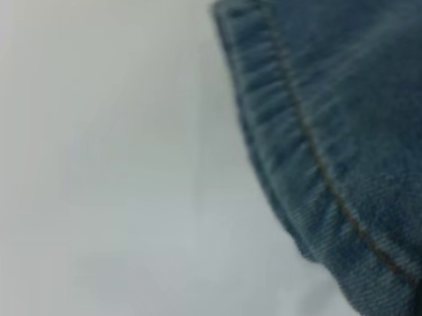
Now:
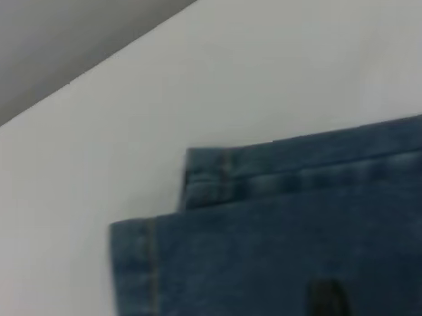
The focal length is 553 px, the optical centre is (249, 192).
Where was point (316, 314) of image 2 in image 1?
on the gripper
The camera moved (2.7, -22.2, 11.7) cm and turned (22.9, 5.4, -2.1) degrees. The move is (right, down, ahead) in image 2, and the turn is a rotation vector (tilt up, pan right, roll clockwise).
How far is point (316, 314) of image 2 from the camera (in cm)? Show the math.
In image 1: it moves with the camera, so can't triangulate
Depth: about 10.9 cm
